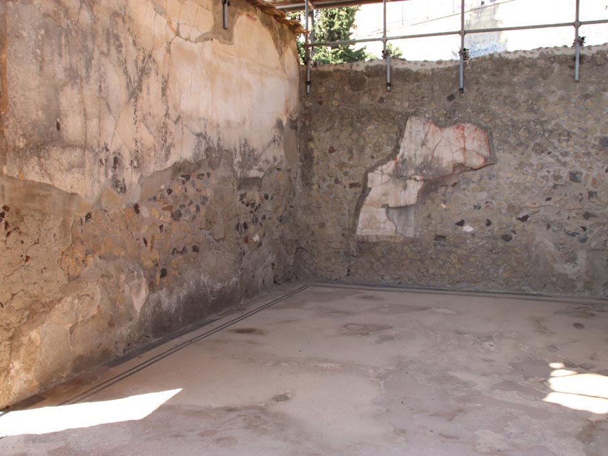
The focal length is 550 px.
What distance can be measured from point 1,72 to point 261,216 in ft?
7.97

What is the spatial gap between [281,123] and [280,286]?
4.48 ft

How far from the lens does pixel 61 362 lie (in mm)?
2496

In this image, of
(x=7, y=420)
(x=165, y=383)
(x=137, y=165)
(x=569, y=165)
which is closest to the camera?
(x=7, y=420)

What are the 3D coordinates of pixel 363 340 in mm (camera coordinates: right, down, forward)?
(340, 641, 3158)

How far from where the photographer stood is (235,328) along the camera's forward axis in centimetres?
342

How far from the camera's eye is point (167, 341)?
10.3 feet

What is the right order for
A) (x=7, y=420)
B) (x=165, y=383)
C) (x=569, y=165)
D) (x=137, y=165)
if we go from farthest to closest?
(x=569, y=165) > (x=137, y=165) > (x=165, y=383) > (x=7, y=420)

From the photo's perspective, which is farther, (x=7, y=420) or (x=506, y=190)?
(x=506, y=190)

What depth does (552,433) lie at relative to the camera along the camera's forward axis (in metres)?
1.99

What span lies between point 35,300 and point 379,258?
3022 millimetres

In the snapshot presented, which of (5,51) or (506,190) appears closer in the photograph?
(5,51)

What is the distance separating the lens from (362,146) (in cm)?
477

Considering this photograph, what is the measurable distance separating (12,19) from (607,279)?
4172 millimetres

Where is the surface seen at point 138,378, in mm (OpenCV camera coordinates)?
(-763, 695, 2562)

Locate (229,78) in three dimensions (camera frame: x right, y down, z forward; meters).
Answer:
(-0.51, -1.04, 3.85)

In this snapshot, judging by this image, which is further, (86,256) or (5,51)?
(86,256)

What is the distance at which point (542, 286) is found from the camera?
14.3ft

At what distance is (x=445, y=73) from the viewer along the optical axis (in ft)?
14.8

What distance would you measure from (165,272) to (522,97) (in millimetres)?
3032

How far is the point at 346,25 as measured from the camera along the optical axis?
1221 centimetres

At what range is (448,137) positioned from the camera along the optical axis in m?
4.50

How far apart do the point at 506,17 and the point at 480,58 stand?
941 cm
